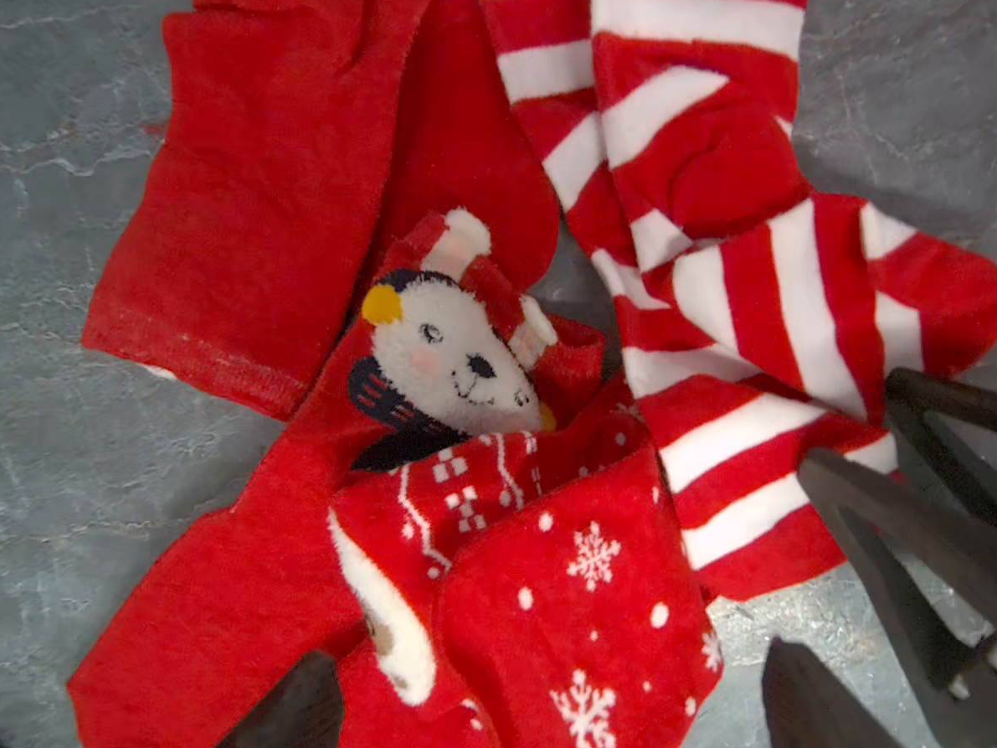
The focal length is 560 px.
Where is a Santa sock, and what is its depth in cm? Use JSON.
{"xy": [341, 115], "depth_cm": 16.3}
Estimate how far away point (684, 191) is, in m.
0.172
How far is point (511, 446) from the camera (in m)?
0.152
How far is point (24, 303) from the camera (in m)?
0.187
